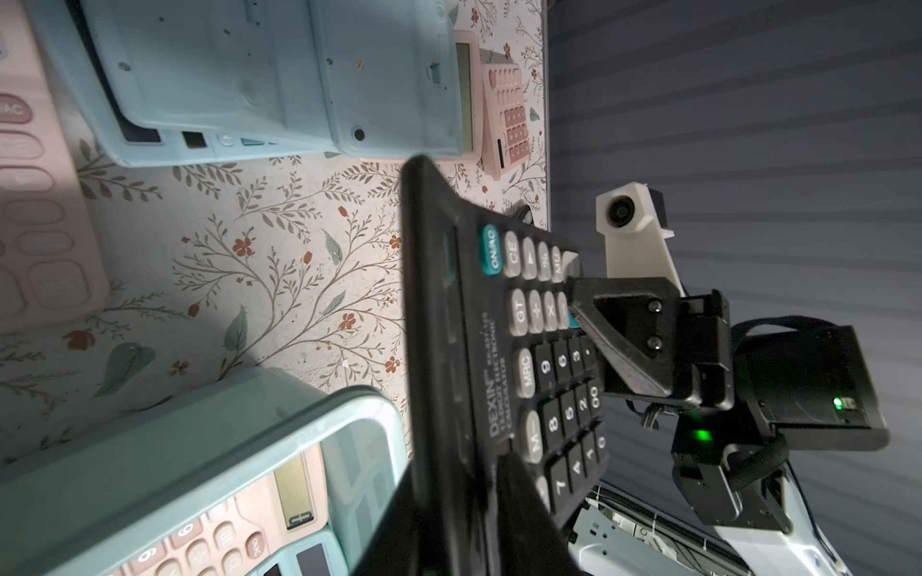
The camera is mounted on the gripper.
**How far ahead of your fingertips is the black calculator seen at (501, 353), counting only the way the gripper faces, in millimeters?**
22

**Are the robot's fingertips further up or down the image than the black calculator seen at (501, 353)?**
down

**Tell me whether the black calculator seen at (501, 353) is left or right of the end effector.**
right

